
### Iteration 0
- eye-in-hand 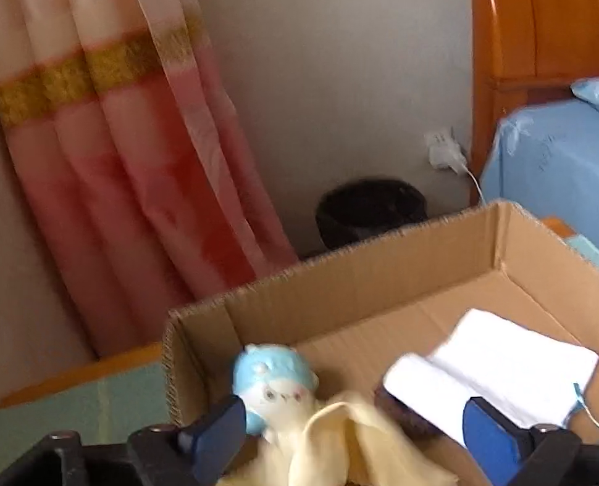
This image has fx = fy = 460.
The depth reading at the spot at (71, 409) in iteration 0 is 30.8 centimeters.

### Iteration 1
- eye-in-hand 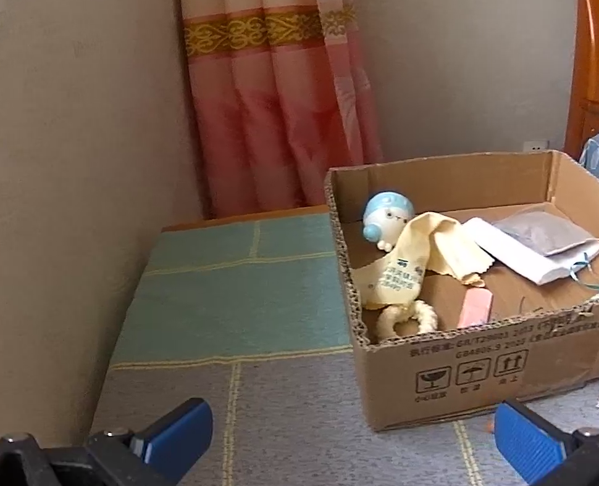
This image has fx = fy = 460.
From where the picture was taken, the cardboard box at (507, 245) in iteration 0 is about 32.3 centimeters away.

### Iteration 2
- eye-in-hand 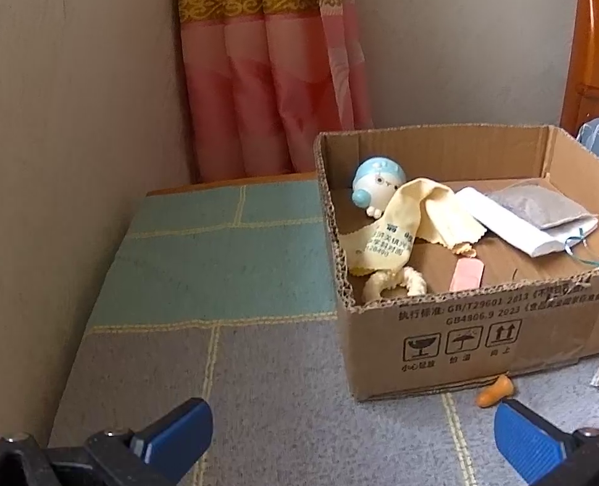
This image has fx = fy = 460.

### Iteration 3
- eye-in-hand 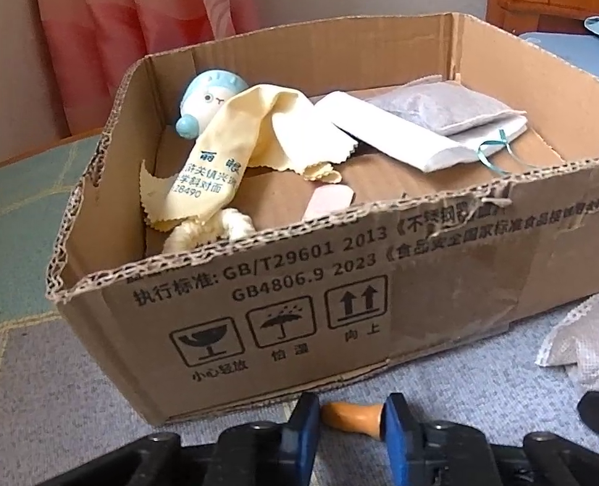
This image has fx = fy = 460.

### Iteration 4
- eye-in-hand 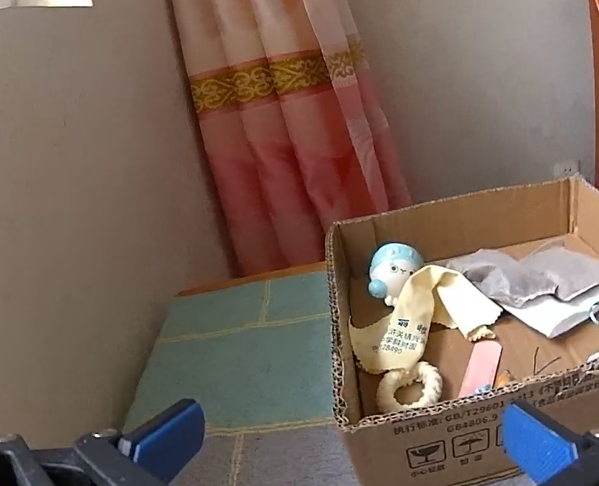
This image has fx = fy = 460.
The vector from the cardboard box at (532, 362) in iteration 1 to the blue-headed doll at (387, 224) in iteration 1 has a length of 18.0 centimeters.
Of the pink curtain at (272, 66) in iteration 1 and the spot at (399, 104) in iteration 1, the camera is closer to the pink curtain at (272, 66) in iteration 1.

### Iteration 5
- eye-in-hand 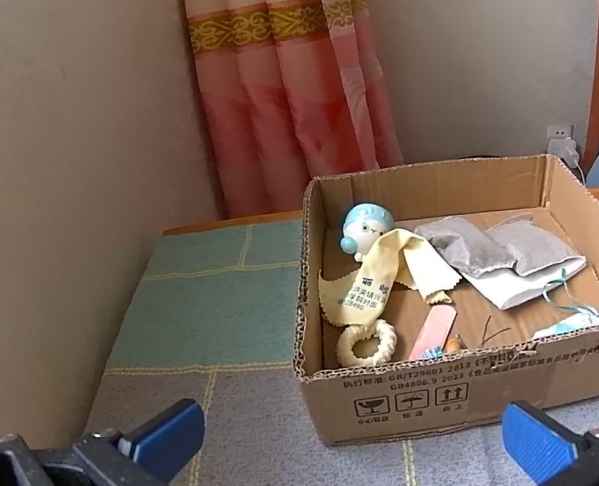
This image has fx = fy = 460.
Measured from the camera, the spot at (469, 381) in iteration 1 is 24.4 centimeters away.
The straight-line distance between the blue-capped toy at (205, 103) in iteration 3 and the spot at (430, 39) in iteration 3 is 19.2 centimeters.
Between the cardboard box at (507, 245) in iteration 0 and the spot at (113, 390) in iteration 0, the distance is 31.9 centimeters.
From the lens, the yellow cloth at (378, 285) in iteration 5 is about 34.5 centimeters away.
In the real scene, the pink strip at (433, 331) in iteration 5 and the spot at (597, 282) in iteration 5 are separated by 15.5 centimeters, point to point.
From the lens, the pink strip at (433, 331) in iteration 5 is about 32.6 centimeters away.
